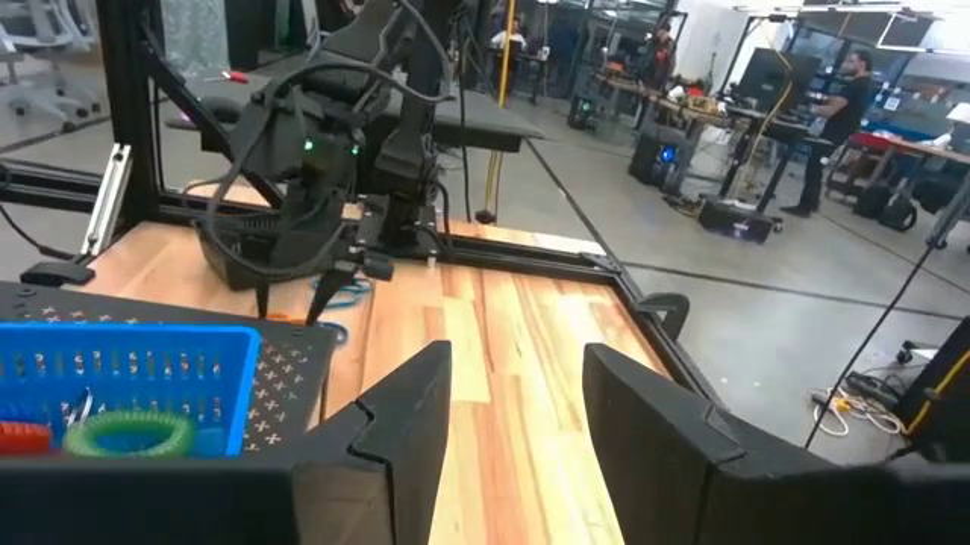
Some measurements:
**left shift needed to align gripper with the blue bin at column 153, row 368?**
yes

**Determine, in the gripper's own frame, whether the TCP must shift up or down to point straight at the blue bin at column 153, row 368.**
down

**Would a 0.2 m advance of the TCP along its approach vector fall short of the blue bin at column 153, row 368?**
no

